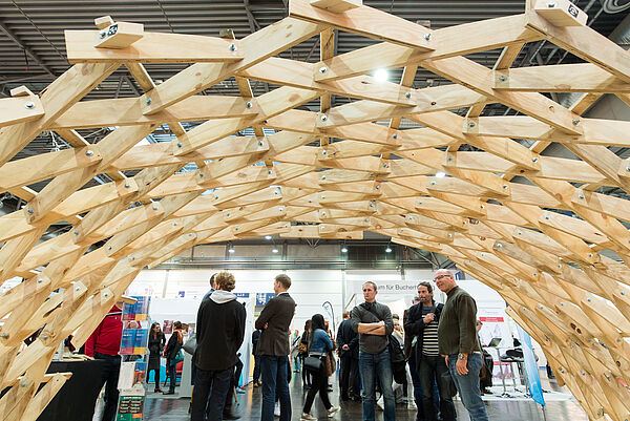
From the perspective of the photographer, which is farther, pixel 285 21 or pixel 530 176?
pixel 530 176

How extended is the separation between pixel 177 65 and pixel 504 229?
18.6 ft

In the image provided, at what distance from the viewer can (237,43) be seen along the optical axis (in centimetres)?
253

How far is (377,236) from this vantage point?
71.1ft

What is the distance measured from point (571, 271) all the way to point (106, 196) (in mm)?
5391

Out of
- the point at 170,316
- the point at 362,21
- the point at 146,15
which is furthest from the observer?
the point at 170,316

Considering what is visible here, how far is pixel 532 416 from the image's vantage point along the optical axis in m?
6.77

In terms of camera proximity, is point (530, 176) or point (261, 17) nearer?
point (530, 176)

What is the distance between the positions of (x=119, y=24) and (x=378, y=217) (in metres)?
4.86

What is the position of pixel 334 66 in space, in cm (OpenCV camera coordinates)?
(13, -96, 279)

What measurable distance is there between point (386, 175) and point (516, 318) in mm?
5121

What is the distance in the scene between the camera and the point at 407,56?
8.55 ft

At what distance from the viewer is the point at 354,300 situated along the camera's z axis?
41.0 ft

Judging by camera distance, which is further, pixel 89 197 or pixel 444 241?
pixel 444 241

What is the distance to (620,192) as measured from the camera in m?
10.5

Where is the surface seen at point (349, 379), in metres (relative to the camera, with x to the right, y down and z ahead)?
(0.69, 3.42, 8.44)

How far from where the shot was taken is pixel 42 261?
406 centimetres

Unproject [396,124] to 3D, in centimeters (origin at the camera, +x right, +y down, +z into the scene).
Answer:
(75, -79, 384)

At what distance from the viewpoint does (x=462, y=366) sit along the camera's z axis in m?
4.12

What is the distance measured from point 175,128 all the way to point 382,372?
362 cm

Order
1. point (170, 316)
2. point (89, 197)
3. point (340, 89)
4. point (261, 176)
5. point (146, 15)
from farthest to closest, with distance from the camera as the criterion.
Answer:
point (170, 316) → point (146, 15) → point (261, 176) → point (89, 197) → point (340, 89)

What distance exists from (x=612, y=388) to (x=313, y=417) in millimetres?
4119

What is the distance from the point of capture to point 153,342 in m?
10.7
